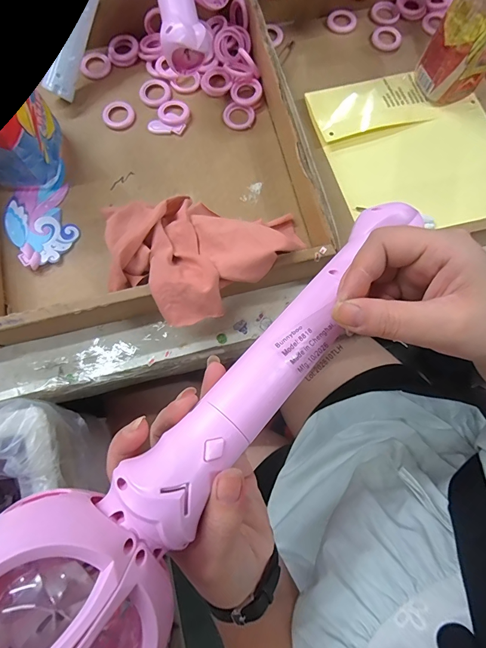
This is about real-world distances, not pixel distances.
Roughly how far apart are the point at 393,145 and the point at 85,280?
385 millimetres

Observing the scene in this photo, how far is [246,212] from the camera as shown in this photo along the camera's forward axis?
0.408 metres

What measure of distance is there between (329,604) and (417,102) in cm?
52.0

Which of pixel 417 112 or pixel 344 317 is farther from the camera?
pixel 417 112

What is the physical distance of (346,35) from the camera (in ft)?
1.540

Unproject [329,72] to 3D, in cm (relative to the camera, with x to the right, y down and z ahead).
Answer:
(10.9, -31.5, 45.0)

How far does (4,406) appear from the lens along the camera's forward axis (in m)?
0.334

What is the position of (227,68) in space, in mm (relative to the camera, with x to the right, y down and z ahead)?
(-18, -304, 428)

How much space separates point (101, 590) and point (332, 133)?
0.461m

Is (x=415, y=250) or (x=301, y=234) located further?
(x=301, y=234)

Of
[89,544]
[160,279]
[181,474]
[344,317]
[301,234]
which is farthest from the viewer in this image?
[301,234]

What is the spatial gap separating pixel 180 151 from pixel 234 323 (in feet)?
0.711

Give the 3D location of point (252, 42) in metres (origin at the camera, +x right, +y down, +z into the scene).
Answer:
(0.012, -0.341, 0.435)

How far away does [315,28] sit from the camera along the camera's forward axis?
475 millimetres

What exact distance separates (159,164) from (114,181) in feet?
0.181

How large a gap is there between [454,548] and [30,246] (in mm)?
455

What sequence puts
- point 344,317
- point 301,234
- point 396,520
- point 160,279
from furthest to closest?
1. point 301,234
2. point 160,279
3. point 396,520
4. point 344,317

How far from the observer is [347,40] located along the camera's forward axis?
0.467m

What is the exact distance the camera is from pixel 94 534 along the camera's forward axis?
15.1 centimetres

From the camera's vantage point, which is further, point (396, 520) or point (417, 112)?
point (417, 112)

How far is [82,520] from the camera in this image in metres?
0.156

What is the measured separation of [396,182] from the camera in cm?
42.3

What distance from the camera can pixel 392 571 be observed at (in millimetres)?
223
